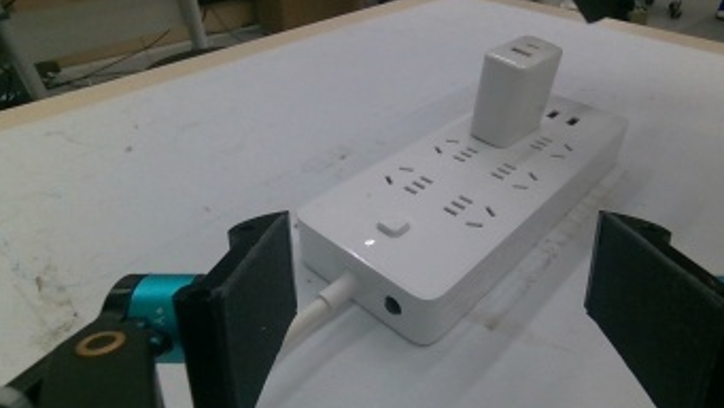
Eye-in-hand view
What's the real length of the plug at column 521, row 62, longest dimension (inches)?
2.5
